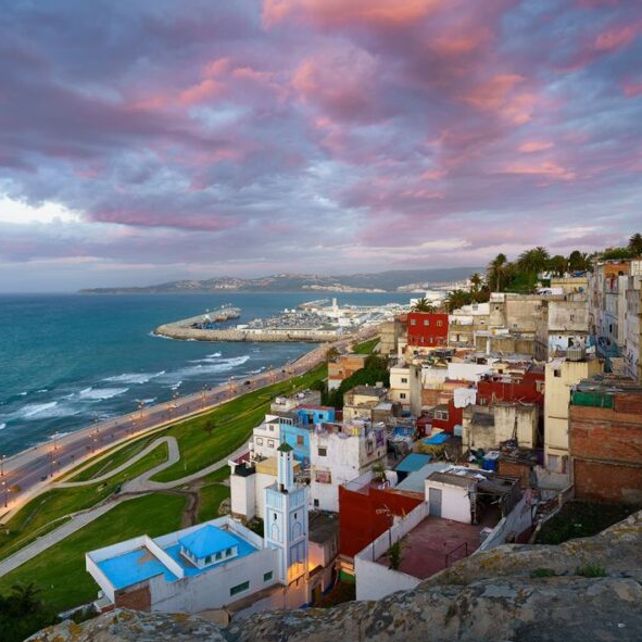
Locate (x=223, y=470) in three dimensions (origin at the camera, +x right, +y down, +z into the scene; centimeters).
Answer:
(-861, 1323, 4773)

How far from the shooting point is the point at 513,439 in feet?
109

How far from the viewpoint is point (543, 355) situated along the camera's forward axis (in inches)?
2151

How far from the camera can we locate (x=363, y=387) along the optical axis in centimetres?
5300

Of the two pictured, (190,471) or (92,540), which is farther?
(190,471)

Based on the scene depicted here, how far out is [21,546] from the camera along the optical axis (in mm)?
42163

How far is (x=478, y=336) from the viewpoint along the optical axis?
58.3 metres

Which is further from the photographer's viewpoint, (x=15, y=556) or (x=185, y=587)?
(x=15, y=556)

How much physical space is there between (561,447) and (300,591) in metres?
16.1

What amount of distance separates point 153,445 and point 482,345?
1553 inches

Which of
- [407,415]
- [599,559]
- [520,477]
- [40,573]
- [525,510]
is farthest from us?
[407,415]

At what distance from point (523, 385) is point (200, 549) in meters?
24.0

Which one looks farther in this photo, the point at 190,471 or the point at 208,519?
the point at 190,471

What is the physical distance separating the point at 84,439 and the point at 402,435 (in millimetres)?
50242

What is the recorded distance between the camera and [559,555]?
11458 millimetres

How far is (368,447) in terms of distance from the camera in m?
33.4

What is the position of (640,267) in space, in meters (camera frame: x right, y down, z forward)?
(25.60, -4.25, 43.47)

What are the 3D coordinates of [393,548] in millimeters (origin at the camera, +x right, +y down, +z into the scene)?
(2467, 7704, 18387)

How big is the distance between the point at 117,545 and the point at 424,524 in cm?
1403

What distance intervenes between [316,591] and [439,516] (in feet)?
27.5

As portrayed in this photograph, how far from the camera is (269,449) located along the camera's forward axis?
4408 centimetres

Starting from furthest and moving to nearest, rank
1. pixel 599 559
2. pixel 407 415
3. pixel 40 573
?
pixel 407 415, pixel 40 573, pixel 599 559

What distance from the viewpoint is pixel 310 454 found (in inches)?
1498
